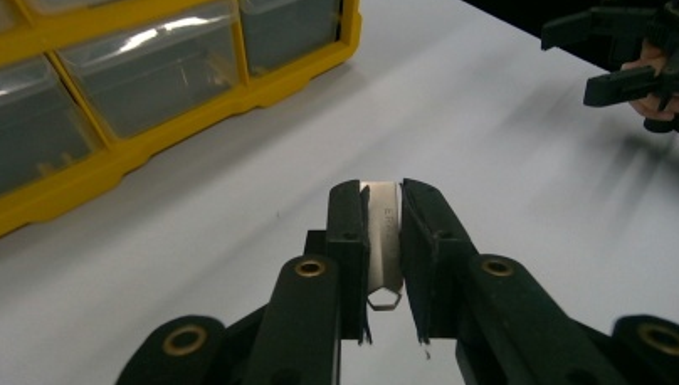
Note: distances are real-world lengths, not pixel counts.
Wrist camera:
The Euclidean distance from the point at (226, 89) to the point at (52, 253) measures 17.4 cm.
Relative to the camera, the point at (357, 123) sits at a depth of 34.5 cm.
The point at (52, 253) has a depth from the camera of 24.3 cm.
Straight-line distance, the point at (165, 69) to the point at (130, 4): 5.4 cm.
The actual distance between the point at (237, 190) and the point at (357, 123) is close to 13.0 cm.
